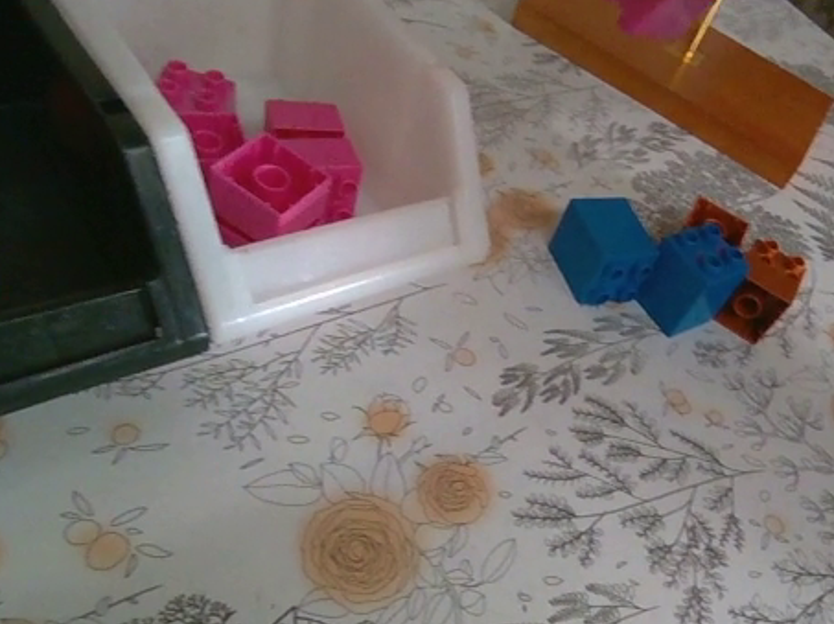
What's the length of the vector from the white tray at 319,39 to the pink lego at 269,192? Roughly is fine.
111 mm
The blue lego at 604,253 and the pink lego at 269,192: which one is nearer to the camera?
The pink lego
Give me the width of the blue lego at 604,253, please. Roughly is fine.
43 mm
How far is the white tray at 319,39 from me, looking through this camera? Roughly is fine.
323 mm
